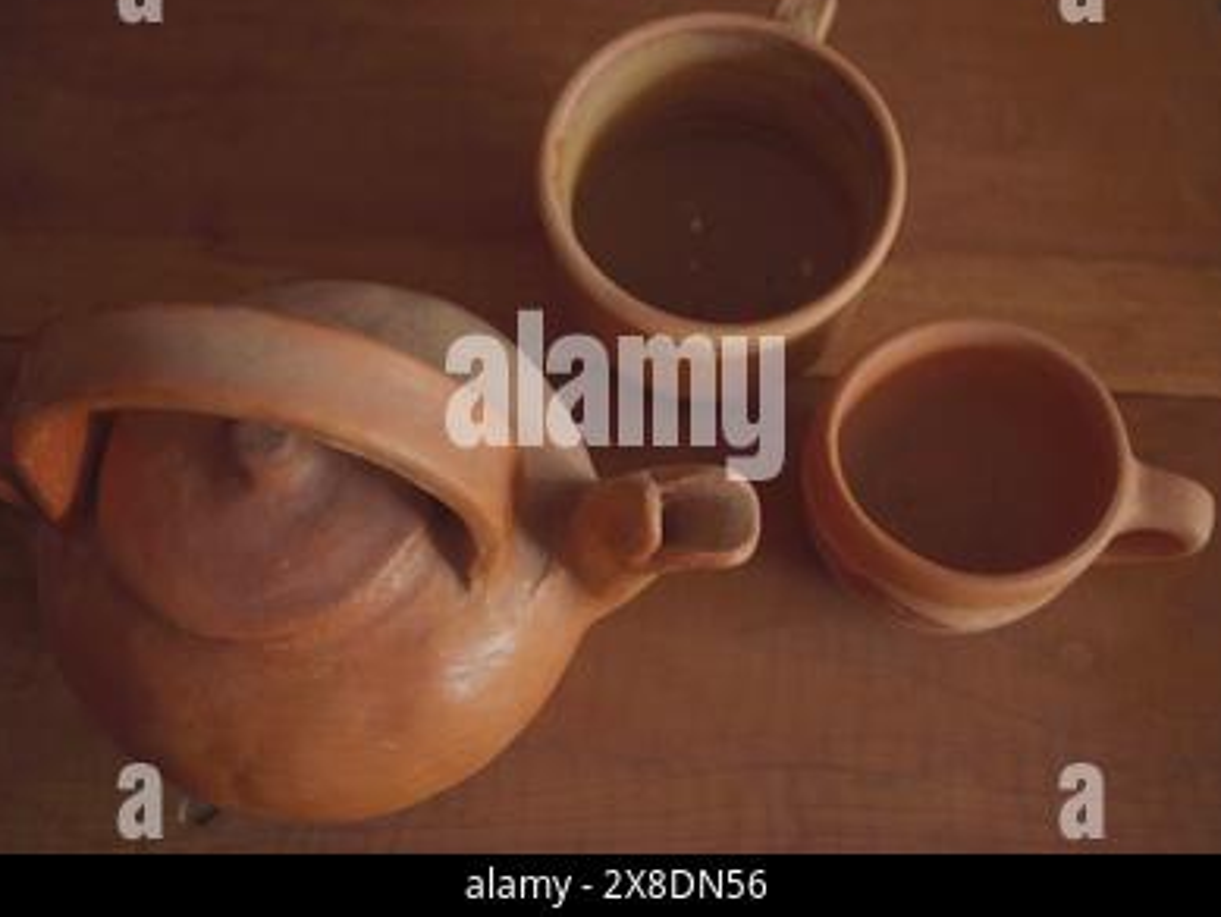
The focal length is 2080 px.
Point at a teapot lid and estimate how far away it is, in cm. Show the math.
Location: (255, 526)
Endpoints: (98, 497), (453, 566)
Span in the image = √((453 - 98)² + (566 - 497)²) = 362 px
Physical span ≈ 8.3 cm
Distance = focal length × physical span / span in the image = 2080 × 8.3 / 362 = 47.7 cm
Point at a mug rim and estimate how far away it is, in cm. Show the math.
Location: (657, 312)
Endpoints: (538, 174), (905, 199)
Span in the image = √((905 - 538)² + (199 - 174)²) = 368 px
Physical span ≈ 9.7 cm
Distance = focal length × physical span / span in the image = 2080 × 9.7 / 368 = 54.8 cm
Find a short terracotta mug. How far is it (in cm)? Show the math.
Location: (984, 478)
Endpoints: (805, 453), (1213, 510)
Span in the image = √((1213 - 805)² + (510 - 453)²) = 412 px
Physical span ≈ 11.7 cm
Distance = focal length × physical span / span in the image = 2080 × 11.7 / 412 = 59.1 cm
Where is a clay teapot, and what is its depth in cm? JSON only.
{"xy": [315, 541], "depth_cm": 47.5}
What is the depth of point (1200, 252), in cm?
65.6
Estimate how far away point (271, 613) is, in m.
0.47
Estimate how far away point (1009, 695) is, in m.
0.61
